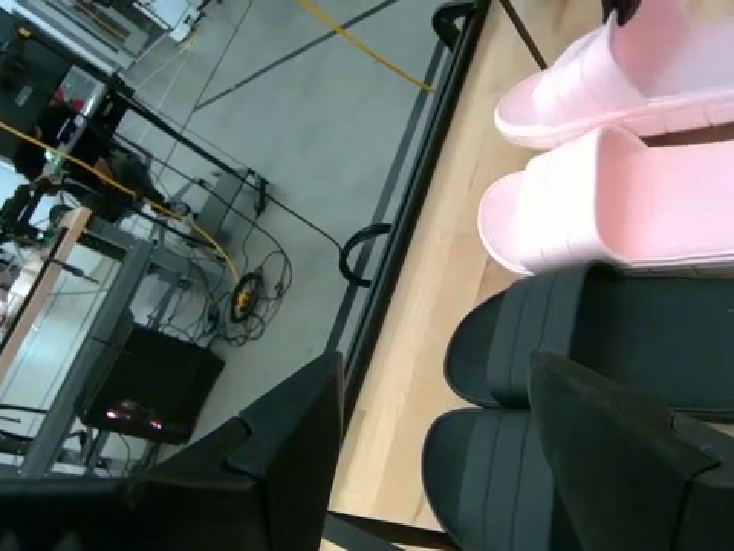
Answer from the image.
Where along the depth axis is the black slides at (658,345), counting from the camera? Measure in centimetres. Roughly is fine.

Estimated at 27 cm.

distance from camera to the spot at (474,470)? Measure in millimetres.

The spot at (474,470) sits about 293 mm away.

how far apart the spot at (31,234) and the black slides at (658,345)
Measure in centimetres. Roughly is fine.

I get 284 cm.

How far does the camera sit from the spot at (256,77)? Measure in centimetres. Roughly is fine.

It's 406 cm away.

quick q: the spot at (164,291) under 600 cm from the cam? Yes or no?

yes

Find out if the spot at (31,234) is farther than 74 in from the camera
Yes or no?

yes

